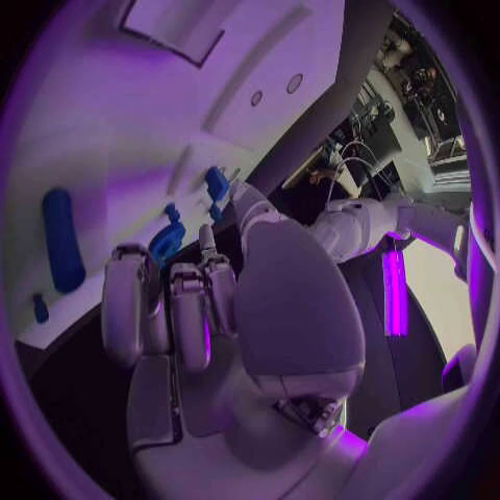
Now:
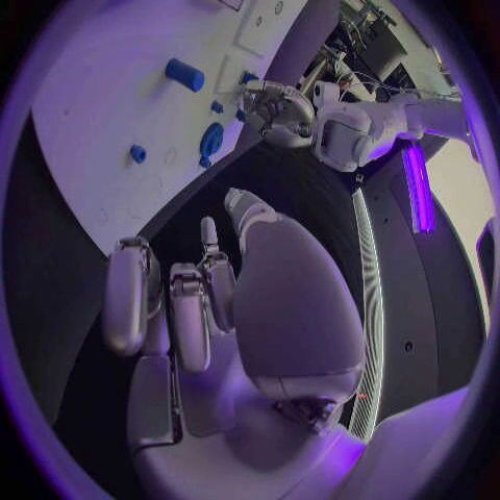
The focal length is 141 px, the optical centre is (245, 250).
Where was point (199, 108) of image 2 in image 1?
[142, 216]
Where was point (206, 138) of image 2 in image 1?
[157, 243]
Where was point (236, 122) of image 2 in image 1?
[209, 214]
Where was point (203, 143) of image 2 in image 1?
[153, 247]
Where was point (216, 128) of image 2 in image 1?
[172, 232]
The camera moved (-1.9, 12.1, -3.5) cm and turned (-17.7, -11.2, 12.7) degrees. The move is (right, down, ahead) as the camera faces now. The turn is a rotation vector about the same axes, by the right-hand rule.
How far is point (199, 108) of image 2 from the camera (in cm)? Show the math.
Same point in image 1: (142, 216)
Lens distortion: too large to triangulate
Depth ≈ 15.7 cm
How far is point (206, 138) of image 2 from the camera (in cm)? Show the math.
Same point in image 1: (157, 243)
Lens distortion: too large to triangulate
Depth ≈ 21.4 cm
